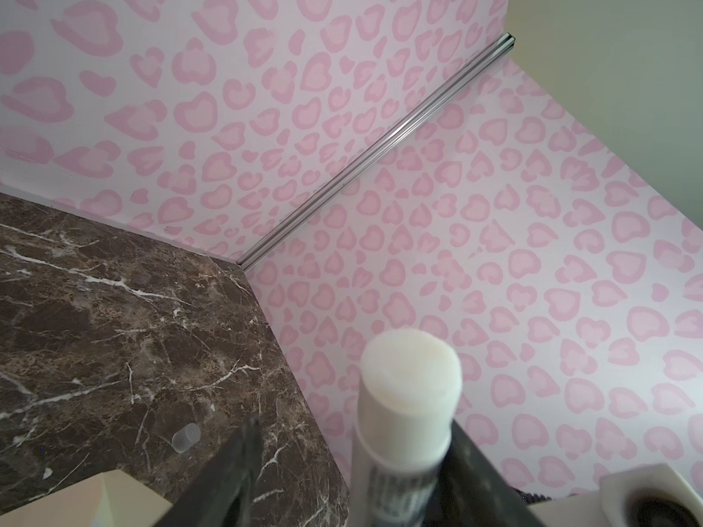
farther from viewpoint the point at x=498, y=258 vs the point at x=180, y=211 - the point at x=498, y=258
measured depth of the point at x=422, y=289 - 0.775 m
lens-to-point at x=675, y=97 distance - 0.597 m
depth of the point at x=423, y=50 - 0.692 m
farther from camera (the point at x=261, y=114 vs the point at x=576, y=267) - the point at x=576, y=267
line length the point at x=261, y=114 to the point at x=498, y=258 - 0.624 m
